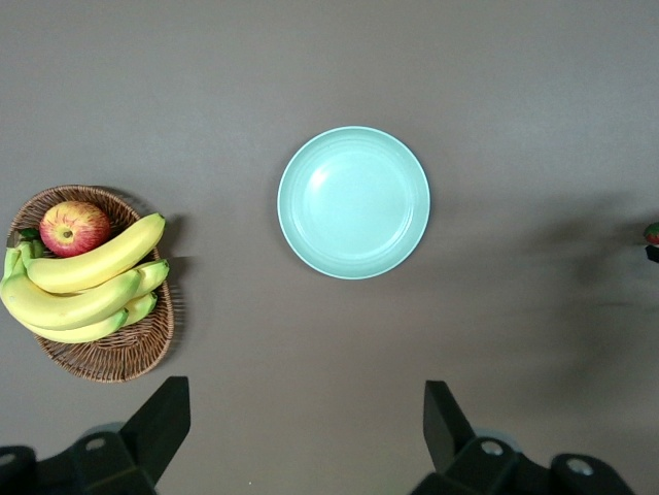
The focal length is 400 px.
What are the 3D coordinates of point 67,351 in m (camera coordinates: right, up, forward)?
(-0.381, -0.142, 0.568)

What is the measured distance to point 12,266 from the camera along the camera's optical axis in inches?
19.57

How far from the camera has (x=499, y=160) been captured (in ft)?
1.734

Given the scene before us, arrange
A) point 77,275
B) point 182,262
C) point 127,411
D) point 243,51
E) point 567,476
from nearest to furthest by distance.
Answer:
point 567,476, point 77,275, point 243,51, point 182,262, point 127,411

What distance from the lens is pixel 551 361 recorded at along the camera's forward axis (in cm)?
58.2

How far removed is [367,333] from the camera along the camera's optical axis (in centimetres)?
57.9

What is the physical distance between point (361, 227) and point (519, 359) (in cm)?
30.5

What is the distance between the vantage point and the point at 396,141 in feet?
1.646

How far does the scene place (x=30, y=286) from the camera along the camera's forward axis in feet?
1.591

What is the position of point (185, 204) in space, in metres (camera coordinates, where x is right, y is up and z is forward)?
(-0.202, 0.065, 0.548)

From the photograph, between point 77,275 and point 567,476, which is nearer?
point 567,476

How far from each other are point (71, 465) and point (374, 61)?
20.47 inches

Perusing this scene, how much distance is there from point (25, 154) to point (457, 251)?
0.606 meters

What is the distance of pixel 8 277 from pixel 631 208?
0.817m

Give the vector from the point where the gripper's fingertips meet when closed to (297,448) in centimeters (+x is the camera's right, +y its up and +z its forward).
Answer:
(-4.5, -24.3, 45.5)

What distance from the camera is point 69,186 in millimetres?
513

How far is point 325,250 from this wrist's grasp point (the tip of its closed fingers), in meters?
0.388

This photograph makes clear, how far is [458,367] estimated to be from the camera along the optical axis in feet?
1.923

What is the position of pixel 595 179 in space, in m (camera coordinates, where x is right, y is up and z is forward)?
(0.353, 0.097, 0.531)

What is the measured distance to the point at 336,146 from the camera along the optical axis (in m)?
0.521

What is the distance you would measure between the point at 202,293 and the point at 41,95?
1.098 ft

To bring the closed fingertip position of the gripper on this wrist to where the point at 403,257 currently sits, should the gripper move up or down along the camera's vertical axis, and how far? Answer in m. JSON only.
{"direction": "up", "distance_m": 0.055}

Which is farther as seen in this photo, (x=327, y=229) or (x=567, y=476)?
(x=327, y=229)

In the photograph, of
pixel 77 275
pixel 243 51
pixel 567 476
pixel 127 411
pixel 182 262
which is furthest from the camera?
pixel 127 411

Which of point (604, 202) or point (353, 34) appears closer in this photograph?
point (353, 34)

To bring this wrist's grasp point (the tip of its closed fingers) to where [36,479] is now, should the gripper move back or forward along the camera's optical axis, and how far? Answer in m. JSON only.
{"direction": "back", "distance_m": 0.067}

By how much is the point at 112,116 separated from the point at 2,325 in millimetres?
356
